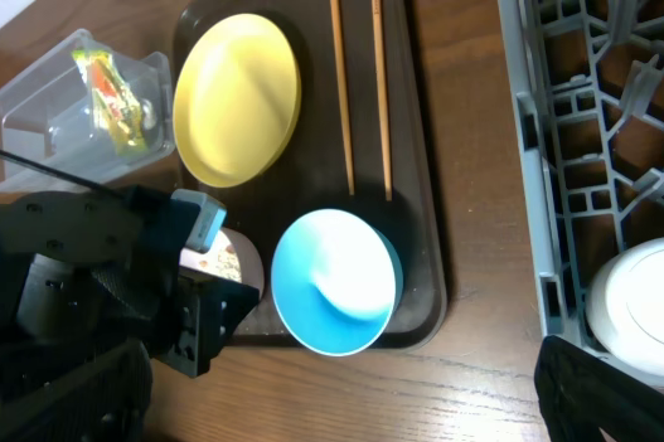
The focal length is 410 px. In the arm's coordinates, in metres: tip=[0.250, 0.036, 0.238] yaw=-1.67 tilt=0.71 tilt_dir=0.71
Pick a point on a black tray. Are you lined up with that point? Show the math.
Black tray: at (304, 180)
Spot straight below the gripper: (510, 283)
Offset right in the image ≈ -0.189 m
Offset up in the image ≈ 0.090 m
Image right, in the arm's axes = (cos(yaw), sin(yaw)) = (cos(-1.67), sin(-1.67)) = (-0.099, -0.995)
Image up, in the arm's axes = (-sin(yaw), cos(yaw)) = (0.995, -0.099)
Move = offset right · image right + offset up · image up = -0.189 · (-0.099, -0.995) + 0.090 · (0.995, -0.099) = (0.108, 0.179) m
Goal = tip + move = (0.250, 0.036) + (0.108, 0.179) = (0.358, 0.215) m
Distance to move = √(0.108² + 0.179²) = 0.209 m
Lined up (within 0.02 m)? 0.209 ≥ 0.02, so no
